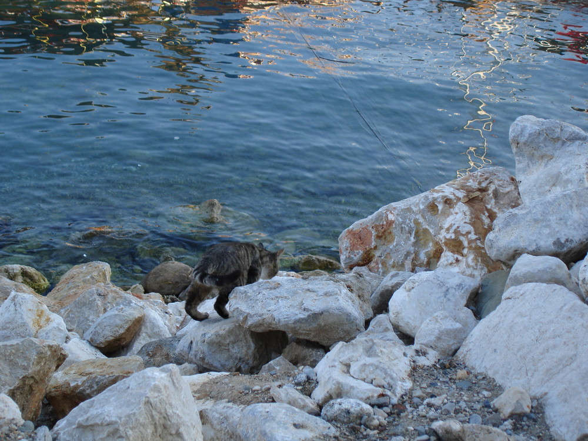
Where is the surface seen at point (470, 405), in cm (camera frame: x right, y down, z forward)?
(100, 104, 332)

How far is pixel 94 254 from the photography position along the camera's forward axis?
29.3 ft

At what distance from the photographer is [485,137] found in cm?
1355

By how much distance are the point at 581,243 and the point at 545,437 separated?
7.42 feet

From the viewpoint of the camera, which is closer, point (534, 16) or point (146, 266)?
point (146, 266)

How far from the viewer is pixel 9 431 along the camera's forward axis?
9.87 ft

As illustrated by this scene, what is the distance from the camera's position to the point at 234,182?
1127 cm

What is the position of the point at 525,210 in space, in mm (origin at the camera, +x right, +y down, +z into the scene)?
(1966, -82, 4992)

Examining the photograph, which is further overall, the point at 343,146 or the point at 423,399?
the point at 343,146

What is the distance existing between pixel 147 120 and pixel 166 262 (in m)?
5.73

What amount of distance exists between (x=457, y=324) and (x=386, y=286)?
4.77 ft

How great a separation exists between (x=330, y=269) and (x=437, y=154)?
512 centimetres

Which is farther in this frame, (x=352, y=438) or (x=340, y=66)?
(x=340, y=66)

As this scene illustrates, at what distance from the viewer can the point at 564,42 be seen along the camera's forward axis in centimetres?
2106

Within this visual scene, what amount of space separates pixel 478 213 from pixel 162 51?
13281 millimetres

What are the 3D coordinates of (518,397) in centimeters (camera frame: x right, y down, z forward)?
(122, 96, 319)

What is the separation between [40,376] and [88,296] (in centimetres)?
244

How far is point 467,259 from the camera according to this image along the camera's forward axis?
239 inches

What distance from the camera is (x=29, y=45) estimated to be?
54.3ft

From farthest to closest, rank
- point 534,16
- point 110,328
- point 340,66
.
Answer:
1. point 534,16
2. point 340,66
3. point 110,328

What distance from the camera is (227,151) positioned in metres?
12.3

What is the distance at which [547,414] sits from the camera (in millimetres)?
3119

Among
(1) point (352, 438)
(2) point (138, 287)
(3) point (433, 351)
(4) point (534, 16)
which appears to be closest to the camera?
(1) point (352, 438)
